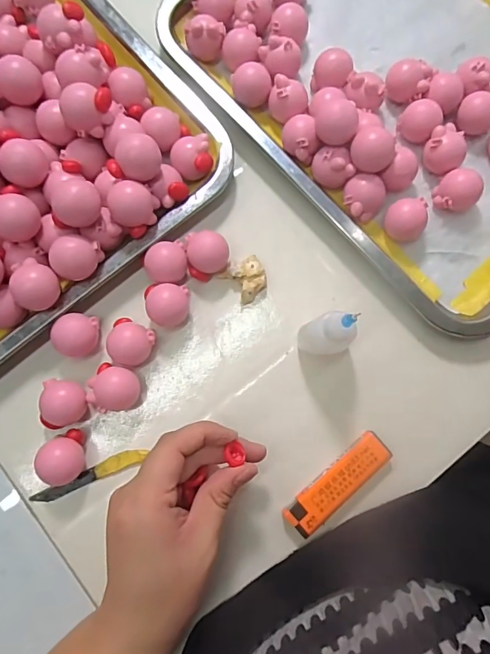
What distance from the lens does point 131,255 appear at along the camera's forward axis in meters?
0.299

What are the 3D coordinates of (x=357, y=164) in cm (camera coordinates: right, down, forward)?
(7.9, -11.5, 30.7)

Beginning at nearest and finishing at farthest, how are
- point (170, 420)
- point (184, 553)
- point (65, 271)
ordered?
1. point (184, 553)
2. point (65, 271)
3. point (170, 420)

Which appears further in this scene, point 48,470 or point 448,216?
point 448,216

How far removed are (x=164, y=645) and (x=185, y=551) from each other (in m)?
0.049

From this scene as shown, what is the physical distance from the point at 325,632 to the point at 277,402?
0.444 feet

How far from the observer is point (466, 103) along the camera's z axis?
1.080 feet

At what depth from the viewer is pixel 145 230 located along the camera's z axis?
298 mm

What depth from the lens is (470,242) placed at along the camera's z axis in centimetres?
33.0

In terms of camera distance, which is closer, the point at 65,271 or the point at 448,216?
the point at 65,271

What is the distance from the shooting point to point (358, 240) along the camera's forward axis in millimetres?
308

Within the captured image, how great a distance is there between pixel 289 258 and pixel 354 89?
0.434ft

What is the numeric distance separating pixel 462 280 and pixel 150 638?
303 mm

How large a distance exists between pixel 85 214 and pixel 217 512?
0.652 ft

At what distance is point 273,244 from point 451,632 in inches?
9.91

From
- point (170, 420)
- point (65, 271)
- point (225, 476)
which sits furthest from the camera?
point (170, 420)

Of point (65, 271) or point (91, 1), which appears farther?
point (91, 1)

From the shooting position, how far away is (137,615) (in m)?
0.216

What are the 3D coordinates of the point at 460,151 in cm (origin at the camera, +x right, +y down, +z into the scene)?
(15.8, -12.8, 31.8)

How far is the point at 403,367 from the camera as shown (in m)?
0.314

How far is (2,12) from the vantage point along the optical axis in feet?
1.081

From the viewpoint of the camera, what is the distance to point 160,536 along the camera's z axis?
22.0cm

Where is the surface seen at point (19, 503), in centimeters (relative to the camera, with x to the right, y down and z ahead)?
(-15.1, 11.8, 29.2)
